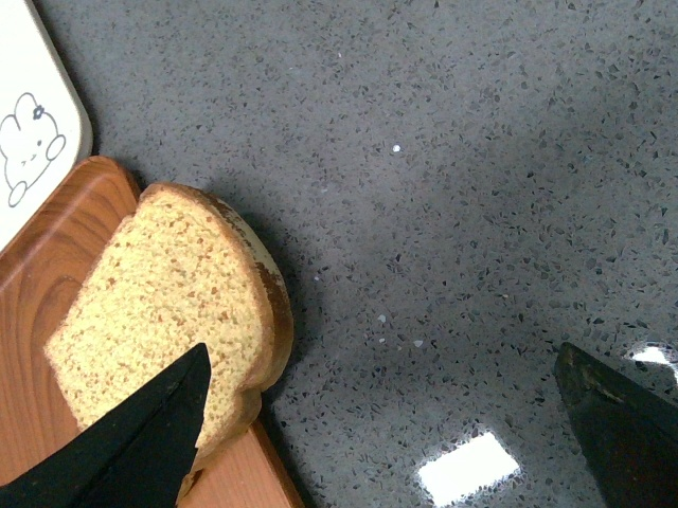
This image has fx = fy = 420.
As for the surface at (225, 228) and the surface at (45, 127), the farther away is the surface at (45, 127).
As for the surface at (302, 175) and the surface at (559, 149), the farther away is the surface at (302, 175).
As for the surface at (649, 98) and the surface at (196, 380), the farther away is the surface at (649, 98).
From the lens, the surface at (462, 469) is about 15 cm away.
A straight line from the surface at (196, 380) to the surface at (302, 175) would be 12 cm long.
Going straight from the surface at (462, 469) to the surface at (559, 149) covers 12 cm.
